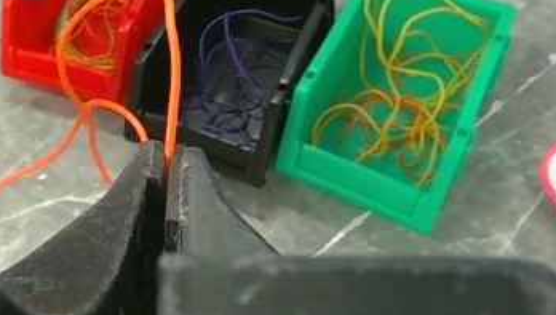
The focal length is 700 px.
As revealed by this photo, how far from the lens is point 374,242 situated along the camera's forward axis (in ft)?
1.750

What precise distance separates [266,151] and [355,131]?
0.289ft

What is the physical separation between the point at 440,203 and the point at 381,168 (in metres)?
0.070

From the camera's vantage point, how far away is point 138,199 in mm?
108

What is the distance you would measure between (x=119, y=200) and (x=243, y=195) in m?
0.448

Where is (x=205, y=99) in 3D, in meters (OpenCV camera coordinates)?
(-0.061, -0.048, 0.572)

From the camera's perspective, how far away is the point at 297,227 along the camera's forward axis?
21.22 inches

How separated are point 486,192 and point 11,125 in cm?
39.6

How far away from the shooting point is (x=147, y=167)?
0.411 feet

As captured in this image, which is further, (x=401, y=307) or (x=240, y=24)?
(x=240, y=24)

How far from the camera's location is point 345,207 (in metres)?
0.547

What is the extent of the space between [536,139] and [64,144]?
1.257ft

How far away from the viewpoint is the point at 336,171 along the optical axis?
51.5 centimetres

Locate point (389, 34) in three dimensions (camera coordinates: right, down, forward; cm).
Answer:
(9.1, -10.3, 58.1)

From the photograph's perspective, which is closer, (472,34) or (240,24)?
(472,34)

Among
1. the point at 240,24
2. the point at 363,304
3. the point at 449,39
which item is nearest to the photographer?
the point at 363,304

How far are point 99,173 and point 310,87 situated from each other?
0.627 feet

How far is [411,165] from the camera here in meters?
0.551

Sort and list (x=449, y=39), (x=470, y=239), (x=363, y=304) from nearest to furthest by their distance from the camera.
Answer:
1. (x=363, y=304)
2. (x=470, y=239)
3. (x=449, y=39)

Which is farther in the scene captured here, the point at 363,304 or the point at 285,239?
the point at 285,239

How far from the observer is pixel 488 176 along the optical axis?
0.557m

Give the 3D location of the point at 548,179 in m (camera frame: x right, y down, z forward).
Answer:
(0.196, 0.015, 0.536)

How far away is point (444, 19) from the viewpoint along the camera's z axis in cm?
56.3
